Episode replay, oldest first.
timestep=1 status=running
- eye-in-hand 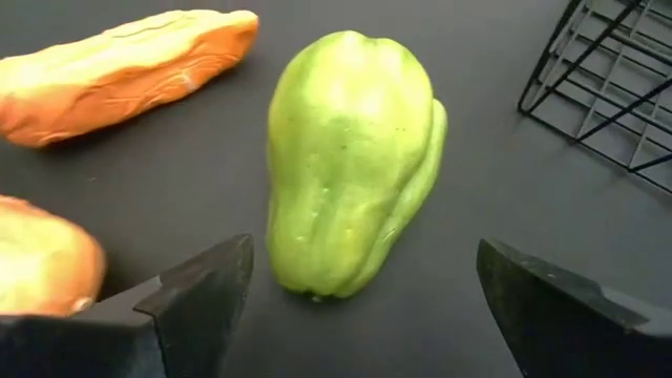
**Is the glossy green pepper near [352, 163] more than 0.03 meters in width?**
Yes

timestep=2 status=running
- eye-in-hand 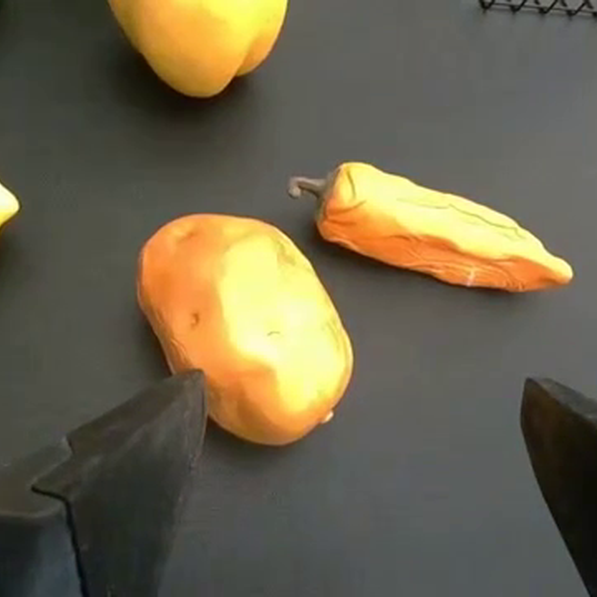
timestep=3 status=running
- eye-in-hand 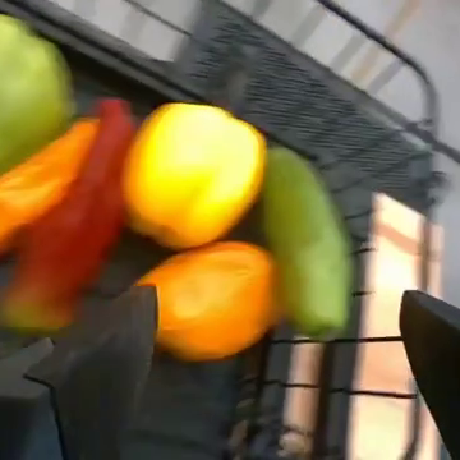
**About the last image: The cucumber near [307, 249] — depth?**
0.214 meters, roughly.

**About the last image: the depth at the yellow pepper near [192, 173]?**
Its depth is about 0.217 meters.

